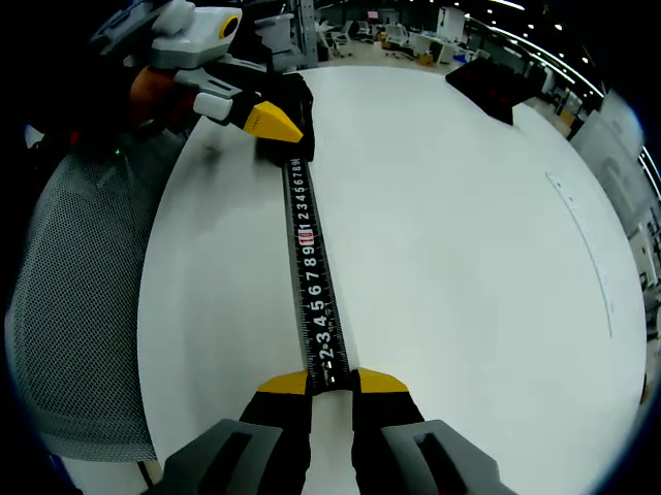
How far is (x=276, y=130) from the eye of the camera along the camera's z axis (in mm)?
155

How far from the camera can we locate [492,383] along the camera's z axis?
0.107 meters

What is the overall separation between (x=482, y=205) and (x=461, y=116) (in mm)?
189

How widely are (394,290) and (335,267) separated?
4.3cm

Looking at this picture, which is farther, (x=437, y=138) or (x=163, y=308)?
(x=437, y=138)

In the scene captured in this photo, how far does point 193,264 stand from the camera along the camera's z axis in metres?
0.157

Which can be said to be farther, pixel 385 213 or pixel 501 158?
pixel 501 158

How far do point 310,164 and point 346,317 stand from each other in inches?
5.75

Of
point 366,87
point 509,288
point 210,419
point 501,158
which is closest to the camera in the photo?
point 210,419

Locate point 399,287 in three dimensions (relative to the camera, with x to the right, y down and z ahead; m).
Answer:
(0.044, 0.017, 0.141)

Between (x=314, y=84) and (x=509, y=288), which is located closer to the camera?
(x=509, y=288)

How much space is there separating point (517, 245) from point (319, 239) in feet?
0.587

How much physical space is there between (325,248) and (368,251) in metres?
0.030

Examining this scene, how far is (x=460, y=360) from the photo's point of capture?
118 millimetres

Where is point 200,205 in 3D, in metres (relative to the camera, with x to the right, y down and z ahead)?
(-0.129, -0.055, 0.182)

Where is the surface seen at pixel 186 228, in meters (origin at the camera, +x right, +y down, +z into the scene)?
(-0.138, -0.031, 0.172)

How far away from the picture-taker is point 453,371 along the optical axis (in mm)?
115

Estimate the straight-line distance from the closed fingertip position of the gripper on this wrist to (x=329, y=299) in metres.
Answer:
0.039

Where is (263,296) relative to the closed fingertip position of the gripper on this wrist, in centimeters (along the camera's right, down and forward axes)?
(-5.1, -3.8, 1.8)

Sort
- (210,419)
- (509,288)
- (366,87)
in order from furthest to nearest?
(366,87), (509,288), (210,419)

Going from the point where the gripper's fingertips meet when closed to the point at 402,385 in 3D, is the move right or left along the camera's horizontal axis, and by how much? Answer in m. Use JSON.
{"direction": "right", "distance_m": 0.027}

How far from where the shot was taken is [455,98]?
0.264 m

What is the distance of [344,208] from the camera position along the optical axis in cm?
16.9

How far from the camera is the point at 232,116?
0.142m

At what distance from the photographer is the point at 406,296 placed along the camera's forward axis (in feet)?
0.455

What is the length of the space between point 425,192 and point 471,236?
0.182ft

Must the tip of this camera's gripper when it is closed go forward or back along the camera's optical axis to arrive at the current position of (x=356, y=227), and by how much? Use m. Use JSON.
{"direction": "forward", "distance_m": 0.036}
